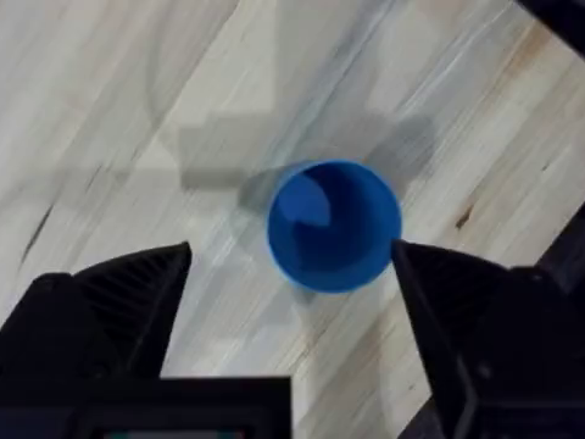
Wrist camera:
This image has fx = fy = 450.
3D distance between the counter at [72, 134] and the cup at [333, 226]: 20.1 centimeters
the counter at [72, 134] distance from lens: 31.5 centimeters
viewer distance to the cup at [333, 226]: 33.9 centimeters
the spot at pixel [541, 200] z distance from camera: 36.2 centimeters
